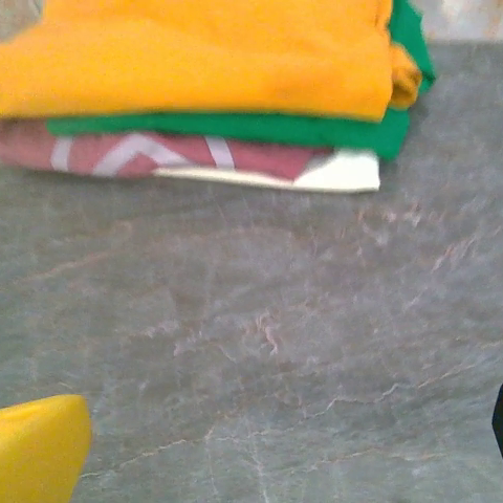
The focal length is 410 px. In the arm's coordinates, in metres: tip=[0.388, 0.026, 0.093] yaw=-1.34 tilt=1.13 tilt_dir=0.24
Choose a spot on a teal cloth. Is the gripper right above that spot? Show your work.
Teal cloth: pixel (381, 136)
Spot straight below the gripper: (301, 482)
Error right in the picture ~ 0.053 m
Error up in the picture ~ 0.179 m
Picture right, in the arm's axes = (cos(yaw), sin(yaw)) = (cos(-1.34), sin(-1.34)) = (0.229, -0.973)
Picture up, in the arm's axes = (-sin(yaw), cos(yaw)) = (0.973, 0.229)
Move = error right * picture right + error up * picture up = 0.053 * (0.229, -0.973) + 0.179 * (0.973, 0.229) = (0.186, -0.011) m
New position = tip + move = (0.388, 0.026) + (0.186, -0.011) = (0.574, 0.015) m
Distance to move = sqrt(0.186**2 + (-0.011)**2) = 0.186 m
Lined up (within 0.02 m)? 0.186 >= 0.02, so no
